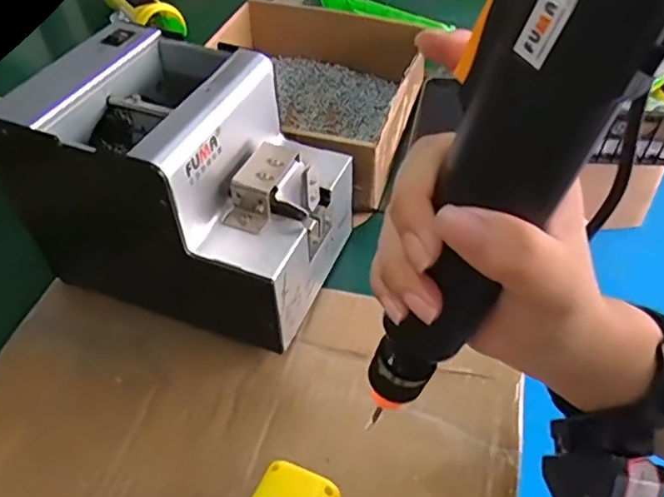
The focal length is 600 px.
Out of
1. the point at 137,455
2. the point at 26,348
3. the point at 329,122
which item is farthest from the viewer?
the point at 329,122

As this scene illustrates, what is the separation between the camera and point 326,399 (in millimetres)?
379

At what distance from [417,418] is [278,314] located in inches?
4.21

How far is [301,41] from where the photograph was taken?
2.048ft

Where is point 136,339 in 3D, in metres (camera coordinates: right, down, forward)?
(-0.130, 0.061, 0.412)

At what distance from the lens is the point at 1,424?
37.5cm

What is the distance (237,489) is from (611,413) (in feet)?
0.676

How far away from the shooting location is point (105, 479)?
350 mm

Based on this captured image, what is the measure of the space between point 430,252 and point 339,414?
20.3 cm

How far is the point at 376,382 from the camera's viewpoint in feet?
0.883

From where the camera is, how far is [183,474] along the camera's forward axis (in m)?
0.352

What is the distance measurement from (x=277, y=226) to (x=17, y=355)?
0.194 m

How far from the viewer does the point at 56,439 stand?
1.200 ft

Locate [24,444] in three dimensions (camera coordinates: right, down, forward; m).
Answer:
(-0.178, 0.114, 0.364)

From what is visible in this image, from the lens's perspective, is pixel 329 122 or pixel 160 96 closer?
pixel 160 96

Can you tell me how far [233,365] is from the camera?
0.395 metres

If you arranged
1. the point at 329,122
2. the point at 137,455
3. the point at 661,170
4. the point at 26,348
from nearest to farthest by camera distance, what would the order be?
the point at 137,455, the point at 26,348, the point at 329,122, the point at 661,170

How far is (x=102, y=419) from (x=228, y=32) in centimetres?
41.2

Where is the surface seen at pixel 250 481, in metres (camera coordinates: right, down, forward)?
(-0.046, 0.133, 0.348)

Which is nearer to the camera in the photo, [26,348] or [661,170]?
[26,348]

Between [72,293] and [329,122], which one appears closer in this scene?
[72,293]

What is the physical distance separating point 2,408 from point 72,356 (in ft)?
0.156

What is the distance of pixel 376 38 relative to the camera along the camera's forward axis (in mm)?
590
